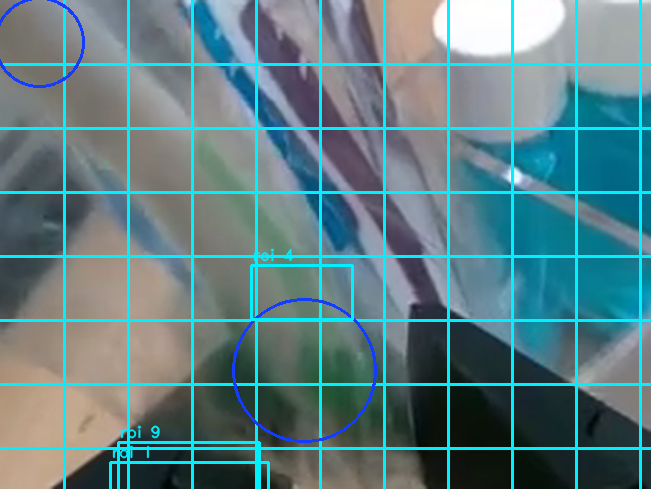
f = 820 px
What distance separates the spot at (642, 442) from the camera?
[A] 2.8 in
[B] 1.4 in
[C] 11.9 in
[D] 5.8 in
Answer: A
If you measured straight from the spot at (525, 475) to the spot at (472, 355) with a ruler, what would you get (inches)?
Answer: 0.8 in
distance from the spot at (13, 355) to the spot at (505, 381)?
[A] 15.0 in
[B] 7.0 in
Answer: B
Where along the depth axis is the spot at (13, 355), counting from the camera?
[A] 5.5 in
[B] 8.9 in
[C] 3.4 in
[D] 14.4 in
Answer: B
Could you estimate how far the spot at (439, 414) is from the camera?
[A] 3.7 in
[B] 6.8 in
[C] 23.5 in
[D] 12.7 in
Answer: A
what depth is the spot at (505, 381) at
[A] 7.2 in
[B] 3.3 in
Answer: B
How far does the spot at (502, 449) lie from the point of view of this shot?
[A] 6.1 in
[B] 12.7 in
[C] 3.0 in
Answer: C
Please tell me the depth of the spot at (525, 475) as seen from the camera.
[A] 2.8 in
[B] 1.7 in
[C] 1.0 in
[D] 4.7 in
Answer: A
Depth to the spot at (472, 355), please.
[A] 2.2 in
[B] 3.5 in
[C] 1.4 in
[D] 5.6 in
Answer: B
